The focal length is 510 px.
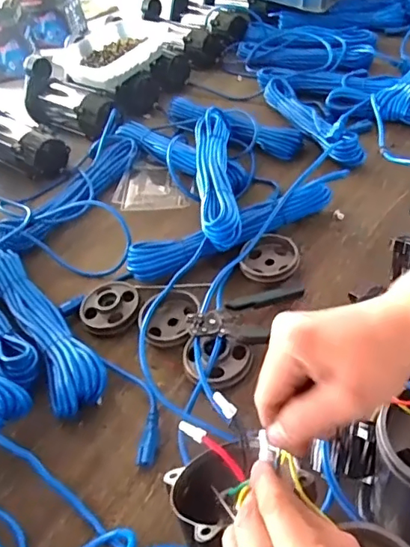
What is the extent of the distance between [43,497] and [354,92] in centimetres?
92.3

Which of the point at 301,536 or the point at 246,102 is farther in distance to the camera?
the point at 246,102

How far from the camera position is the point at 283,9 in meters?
1.425

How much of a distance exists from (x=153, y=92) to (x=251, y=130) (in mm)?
317

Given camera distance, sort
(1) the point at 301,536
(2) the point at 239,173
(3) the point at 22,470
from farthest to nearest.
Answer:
(2) the point at 239,173 > (3) the point at 22,470 > (1) the point at 301,536

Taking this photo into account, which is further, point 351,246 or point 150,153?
point 150,153

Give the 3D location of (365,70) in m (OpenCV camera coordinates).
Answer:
(0.381, -0.482, 1.155)

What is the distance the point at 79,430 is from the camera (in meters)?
0.687

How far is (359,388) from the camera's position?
304mm

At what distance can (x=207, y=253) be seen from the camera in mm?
841

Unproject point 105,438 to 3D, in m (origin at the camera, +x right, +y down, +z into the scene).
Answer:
(-0.120, 0.200, 0.656)

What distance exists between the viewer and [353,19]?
135.6 centimetres

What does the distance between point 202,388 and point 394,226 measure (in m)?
0.411

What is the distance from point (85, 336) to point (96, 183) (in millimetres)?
359

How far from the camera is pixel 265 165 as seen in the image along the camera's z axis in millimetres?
1036

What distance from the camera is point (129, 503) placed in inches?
23.86

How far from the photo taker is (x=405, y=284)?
340mm

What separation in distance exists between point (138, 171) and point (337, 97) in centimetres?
45.3

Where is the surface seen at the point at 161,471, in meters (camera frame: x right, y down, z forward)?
(-0.050, 0.228, 0.622)

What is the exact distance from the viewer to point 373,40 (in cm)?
128.5

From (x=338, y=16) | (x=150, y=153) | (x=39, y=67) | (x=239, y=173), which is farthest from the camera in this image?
(x=338, y=16)

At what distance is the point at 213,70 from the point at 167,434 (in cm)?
101.5
